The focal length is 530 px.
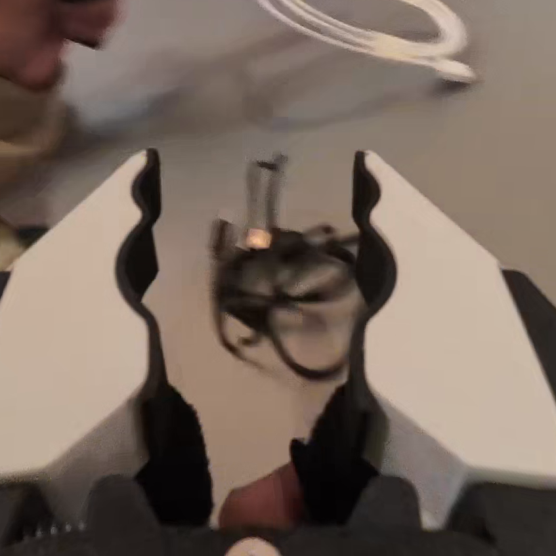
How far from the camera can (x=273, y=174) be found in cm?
29.0

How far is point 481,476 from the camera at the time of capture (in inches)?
2.61

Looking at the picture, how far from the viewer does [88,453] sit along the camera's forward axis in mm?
68

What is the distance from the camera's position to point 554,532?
0.201ft

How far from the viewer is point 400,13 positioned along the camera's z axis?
1.047 ft

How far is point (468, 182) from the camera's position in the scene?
248mm

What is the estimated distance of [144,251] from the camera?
10.2 cm

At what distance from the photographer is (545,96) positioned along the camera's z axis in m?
0.255
